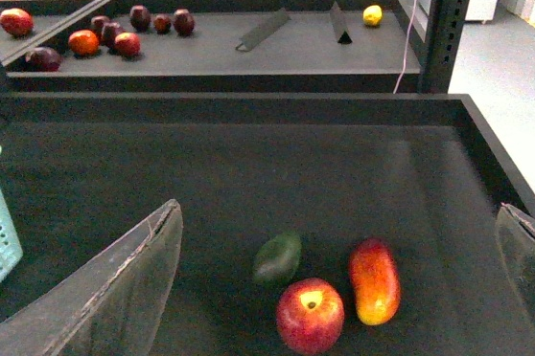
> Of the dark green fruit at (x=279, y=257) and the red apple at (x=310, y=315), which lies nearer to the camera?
Looks like the red apple.
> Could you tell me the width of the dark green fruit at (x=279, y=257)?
I'd put it at 6.2 cm.
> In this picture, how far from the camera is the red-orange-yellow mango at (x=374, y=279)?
Its depth is about 48.5 cm.
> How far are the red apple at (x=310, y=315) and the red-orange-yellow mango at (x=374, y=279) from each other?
It's about 9.8 cm.
